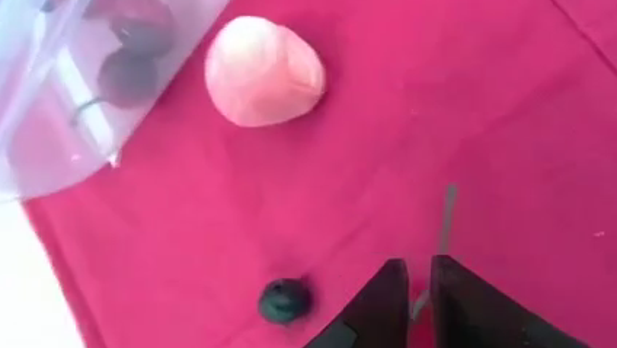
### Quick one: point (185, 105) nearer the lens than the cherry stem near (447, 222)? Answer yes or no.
no

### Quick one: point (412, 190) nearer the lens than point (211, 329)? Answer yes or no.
yes

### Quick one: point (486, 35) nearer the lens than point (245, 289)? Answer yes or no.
yes

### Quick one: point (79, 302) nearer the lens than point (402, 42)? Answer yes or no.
no

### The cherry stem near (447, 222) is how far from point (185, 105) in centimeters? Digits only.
10.7

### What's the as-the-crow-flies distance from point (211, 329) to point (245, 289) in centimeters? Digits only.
2.4

